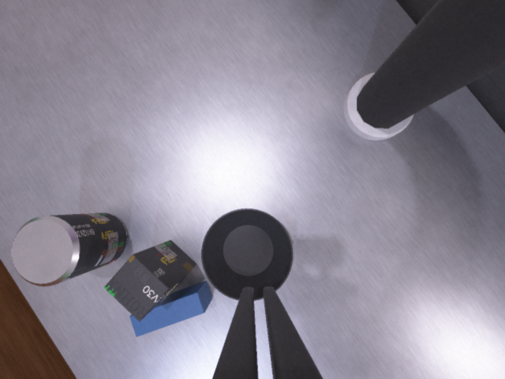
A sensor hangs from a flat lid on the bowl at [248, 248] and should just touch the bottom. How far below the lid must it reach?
1.2 inches
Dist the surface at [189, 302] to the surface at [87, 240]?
5.4 inches
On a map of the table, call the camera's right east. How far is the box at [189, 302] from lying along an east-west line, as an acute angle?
20°
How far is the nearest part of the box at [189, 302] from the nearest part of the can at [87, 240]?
2.8 inches
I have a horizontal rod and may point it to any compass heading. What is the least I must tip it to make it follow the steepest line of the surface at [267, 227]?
53°
